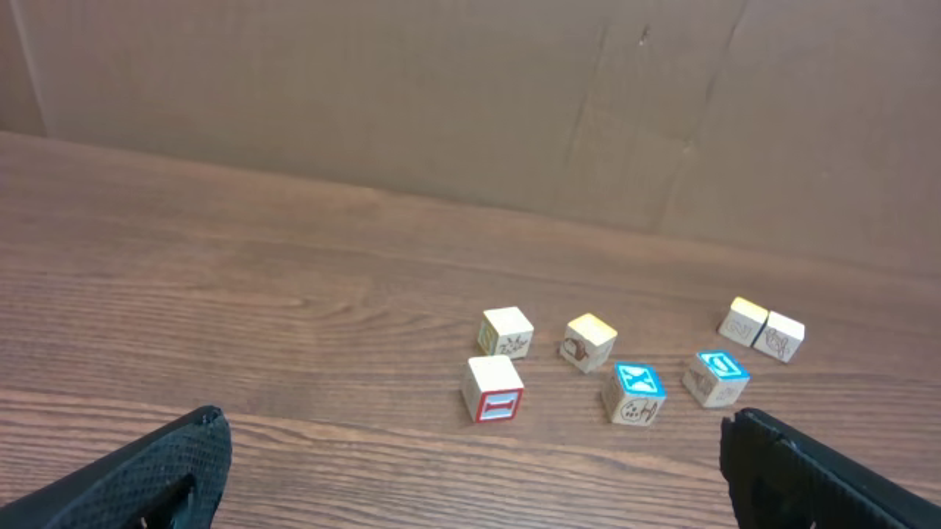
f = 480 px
The cat-printed block at pixel <505, 337> sits 26.0 cm from the gripper's fingertips.
